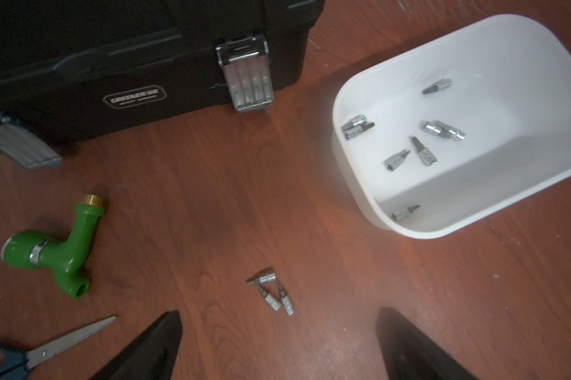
1. What's nearer the fingertips, the white storage box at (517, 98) or the black toolbox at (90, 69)?
The black toolbox
2. How far is it from the fingertips to the green tap fitting? Report lengths in inches.
12 inches
